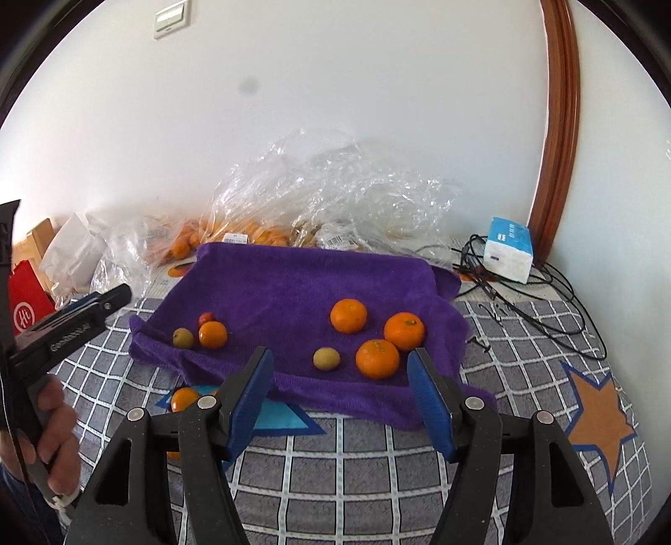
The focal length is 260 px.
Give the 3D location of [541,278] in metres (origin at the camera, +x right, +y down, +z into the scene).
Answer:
(0.384, -0.014, 0.385)

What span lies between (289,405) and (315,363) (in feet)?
0.159

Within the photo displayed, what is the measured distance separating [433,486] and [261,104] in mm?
579

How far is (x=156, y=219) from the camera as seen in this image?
15.63 inches

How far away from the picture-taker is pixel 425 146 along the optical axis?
0.413 metres

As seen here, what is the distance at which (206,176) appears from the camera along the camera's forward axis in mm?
443

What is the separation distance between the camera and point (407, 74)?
13.15 inches

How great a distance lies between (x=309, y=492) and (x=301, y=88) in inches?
21.68

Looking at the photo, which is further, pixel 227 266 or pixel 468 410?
pixel 227 266

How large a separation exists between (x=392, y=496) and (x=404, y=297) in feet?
0.782

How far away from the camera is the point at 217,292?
33.7 centimetres

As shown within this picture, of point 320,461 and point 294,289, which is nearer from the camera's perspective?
point 320,461

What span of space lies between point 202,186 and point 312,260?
0.312 metres

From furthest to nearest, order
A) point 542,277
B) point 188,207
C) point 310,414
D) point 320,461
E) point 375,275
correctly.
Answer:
point 188,207 > point 542,277 > point 375,275 > point 310,414 > point 320,461

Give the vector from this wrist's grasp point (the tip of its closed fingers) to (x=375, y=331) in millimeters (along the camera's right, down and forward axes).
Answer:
(39, 16, 158)

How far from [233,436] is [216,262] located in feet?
1.155

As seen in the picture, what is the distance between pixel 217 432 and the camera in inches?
2.39

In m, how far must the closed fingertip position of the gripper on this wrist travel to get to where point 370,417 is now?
0.113

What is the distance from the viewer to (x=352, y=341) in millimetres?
277

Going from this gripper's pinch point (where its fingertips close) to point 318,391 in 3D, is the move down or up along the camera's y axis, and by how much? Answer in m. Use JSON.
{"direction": "down", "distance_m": 0.052}

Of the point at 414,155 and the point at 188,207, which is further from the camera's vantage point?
the point at 188,207

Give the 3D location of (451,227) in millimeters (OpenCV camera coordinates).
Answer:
(233, -121, 501)

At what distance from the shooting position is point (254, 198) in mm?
426

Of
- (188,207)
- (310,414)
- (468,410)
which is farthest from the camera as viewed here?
(188,207)

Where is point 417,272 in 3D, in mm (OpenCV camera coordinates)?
(103, -18, 340)

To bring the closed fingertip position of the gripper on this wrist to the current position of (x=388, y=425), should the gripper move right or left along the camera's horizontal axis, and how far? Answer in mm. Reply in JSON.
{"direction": "right", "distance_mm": 42}

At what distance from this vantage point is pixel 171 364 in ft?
0.724
